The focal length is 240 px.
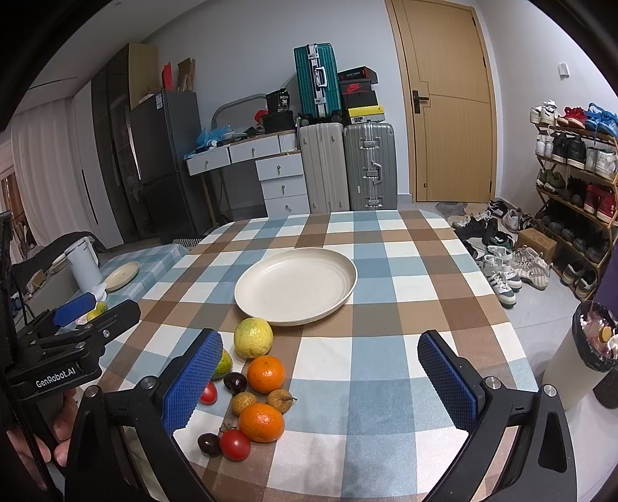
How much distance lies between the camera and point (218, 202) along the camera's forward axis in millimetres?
2423

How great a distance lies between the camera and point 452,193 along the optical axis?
235.3cm

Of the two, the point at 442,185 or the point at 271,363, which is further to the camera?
the point at 442,185

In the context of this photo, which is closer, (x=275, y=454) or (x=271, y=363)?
(x=275, y=454)

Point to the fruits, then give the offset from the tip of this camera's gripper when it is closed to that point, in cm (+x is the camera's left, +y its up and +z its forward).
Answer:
(255, 386), offset (7.2, -9.5, 10.1)

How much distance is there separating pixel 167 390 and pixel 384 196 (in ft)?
7.121

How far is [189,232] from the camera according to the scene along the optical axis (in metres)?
2.166

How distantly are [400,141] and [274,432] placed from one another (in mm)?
2604

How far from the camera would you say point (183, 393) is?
2.72 inches

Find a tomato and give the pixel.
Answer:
(207, 393)

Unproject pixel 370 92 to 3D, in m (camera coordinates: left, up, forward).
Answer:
(-0.462, 1.607, 1.723)

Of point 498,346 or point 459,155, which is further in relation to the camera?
point 459,155

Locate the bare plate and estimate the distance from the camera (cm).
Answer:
(296, 285), 41.5 cm

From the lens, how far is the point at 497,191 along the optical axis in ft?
7.007

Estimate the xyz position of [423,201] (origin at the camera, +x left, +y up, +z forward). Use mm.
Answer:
(-1162, 734, 2430)

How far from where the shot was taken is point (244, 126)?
6.888 feet

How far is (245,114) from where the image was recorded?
2026mm

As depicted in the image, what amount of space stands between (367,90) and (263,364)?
7.629 ft

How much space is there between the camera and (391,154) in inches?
71.40

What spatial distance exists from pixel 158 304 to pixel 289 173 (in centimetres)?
179.2
